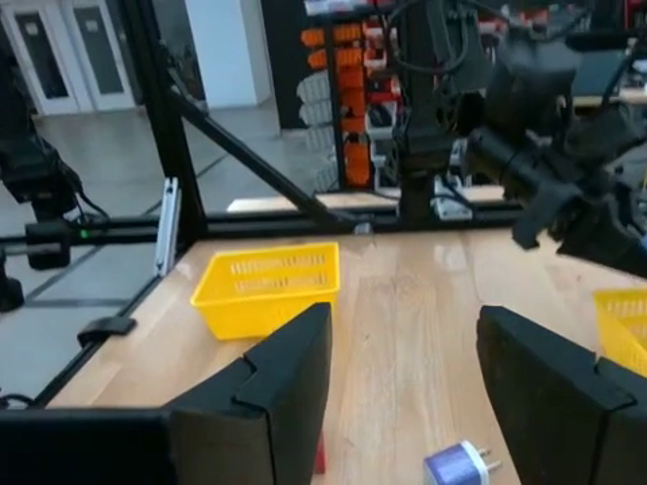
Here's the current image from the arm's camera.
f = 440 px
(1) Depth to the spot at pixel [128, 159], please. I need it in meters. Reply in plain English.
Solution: It's about 3.998 meters away.
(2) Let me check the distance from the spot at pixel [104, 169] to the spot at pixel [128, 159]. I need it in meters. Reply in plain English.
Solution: My estimate is 0.247 meters.
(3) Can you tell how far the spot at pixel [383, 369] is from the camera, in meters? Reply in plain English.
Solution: Looks like 0.404 meters.
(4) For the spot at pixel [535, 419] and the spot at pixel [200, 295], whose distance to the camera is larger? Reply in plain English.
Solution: The more distant is the spot at pixel [200, 295].
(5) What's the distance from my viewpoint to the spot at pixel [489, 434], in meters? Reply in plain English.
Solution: Close to 0.324 meters.
